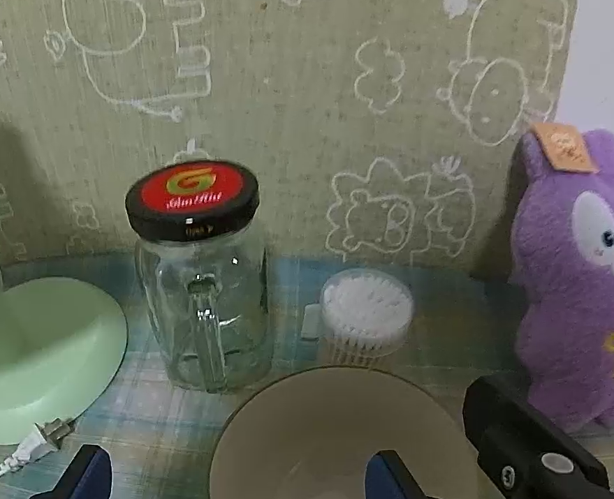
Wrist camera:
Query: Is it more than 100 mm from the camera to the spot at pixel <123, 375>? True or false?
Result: True.
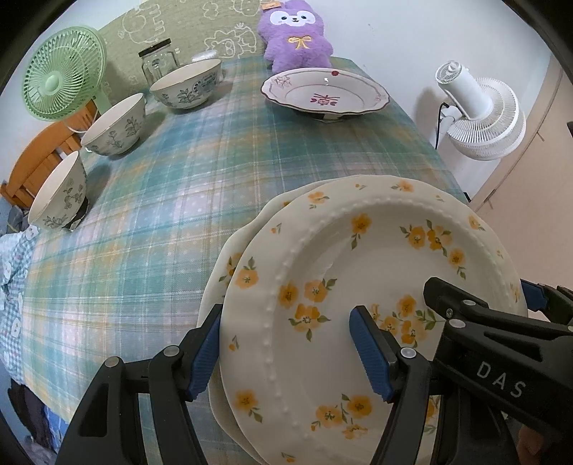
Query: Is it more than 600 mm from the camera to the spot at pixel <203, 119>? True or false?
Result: False.
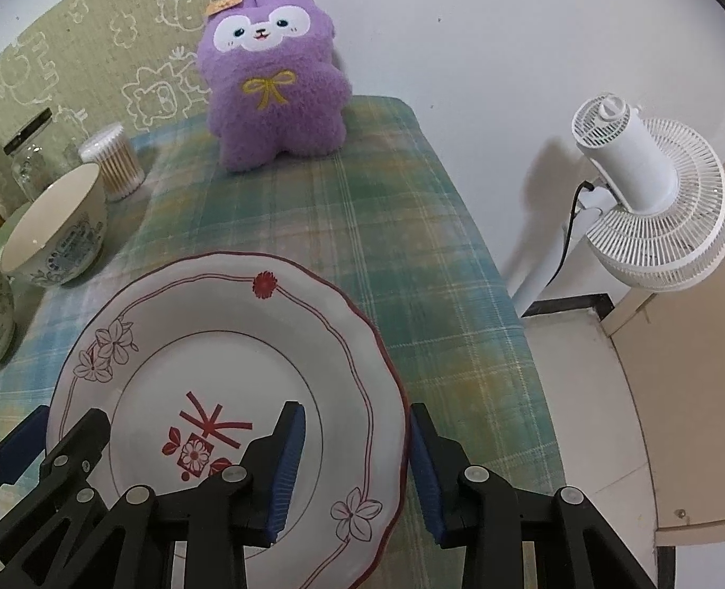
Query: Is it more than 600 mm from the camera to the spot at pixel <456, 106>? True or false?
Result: False.
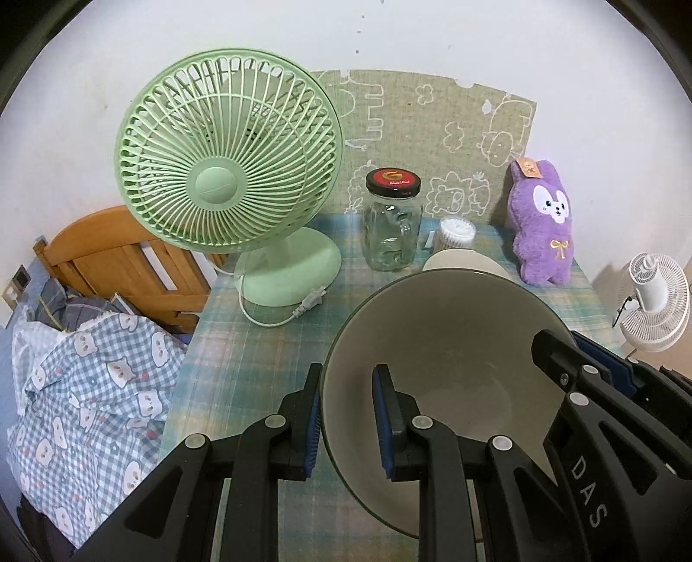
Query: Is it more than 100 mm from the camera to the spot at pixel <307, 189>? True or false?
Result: True.
